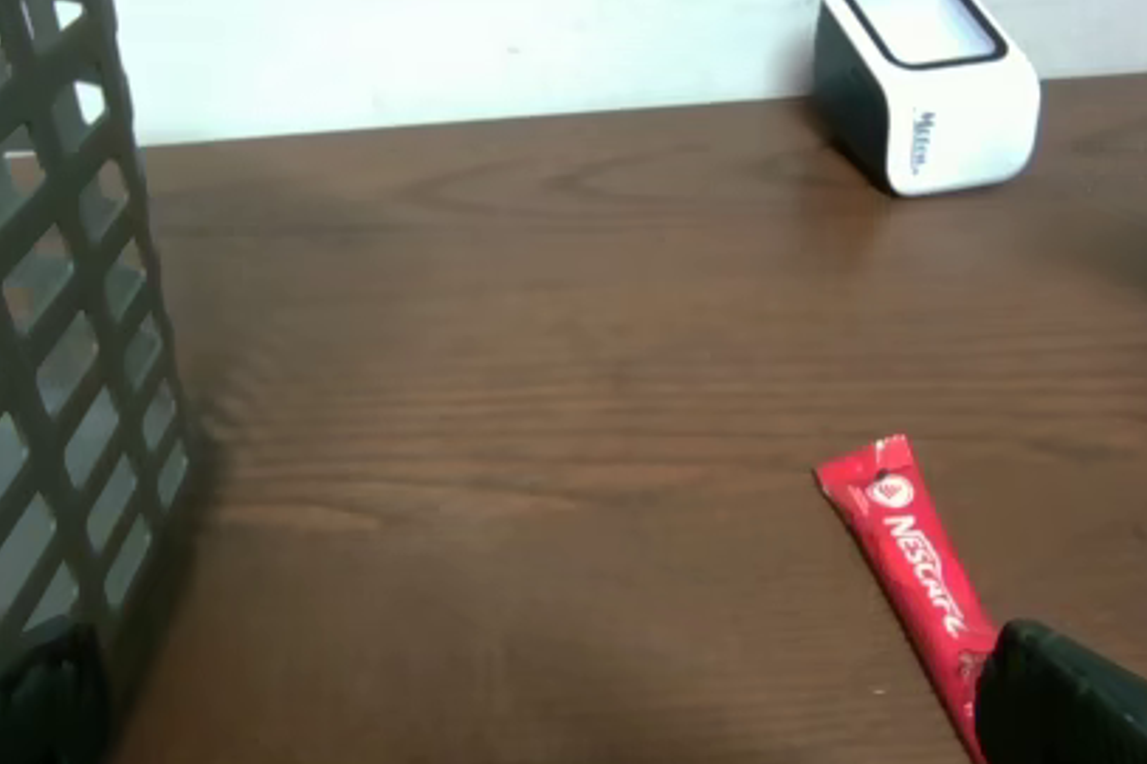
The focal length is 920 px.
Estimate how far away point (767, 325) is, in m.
0.410
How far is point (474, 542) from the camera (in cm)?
31.5
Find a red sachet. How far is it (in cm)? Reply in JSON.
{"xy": [872, 483], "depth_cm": 31.3}
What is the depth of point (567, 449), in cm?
35.1
